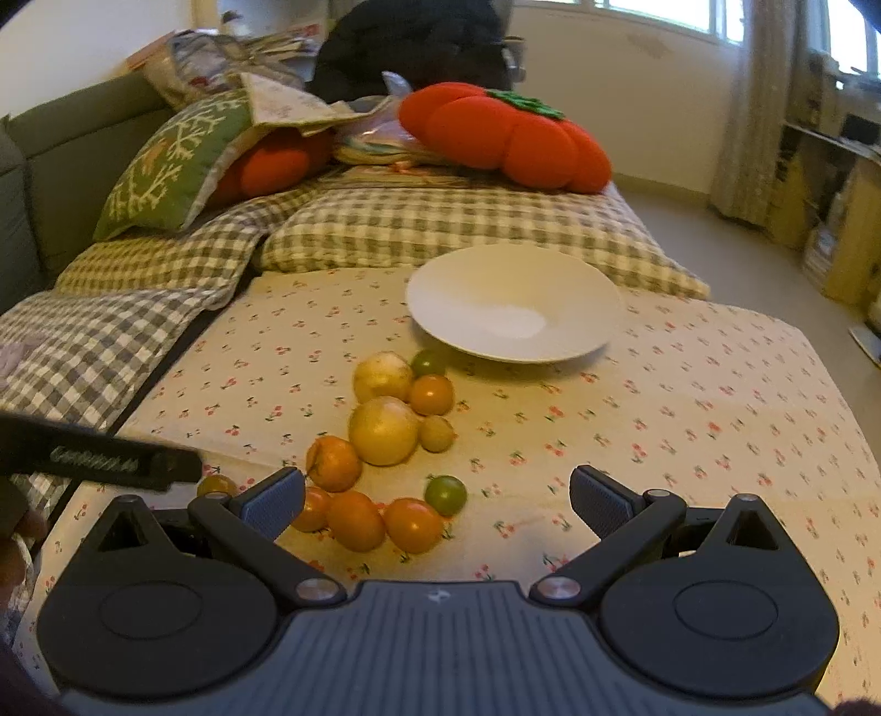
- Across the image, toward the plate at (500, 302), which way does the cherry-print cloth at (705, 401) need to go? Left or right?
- left
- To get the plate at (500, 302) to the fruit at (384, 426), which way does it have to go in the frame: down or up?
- down
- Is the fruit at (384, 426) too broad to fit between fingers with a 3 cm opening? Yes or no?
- yes
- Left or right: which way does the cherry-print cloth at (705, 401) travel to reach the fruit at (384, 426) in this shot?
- left
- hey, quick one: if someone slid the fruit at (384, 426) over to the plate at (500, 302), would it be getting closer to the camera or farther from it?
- farther
